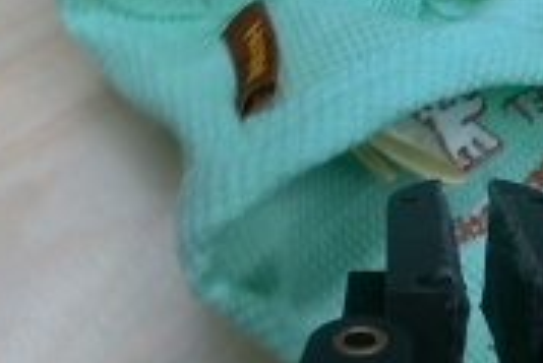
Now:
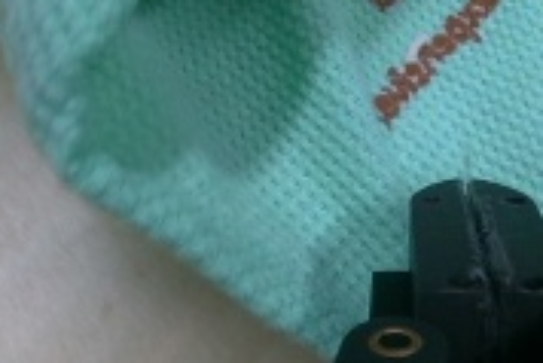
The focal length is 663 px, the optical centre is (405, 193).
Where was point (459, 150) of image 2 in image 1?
out of view
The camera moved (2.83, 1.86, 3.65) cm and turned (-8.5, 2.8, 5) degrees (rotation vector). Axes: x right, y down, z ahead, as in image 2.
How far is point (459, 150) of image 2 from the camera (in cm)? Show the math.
Match in image 1: out of view, so can't triangulate
Estimated depth ~ 10.2 cm
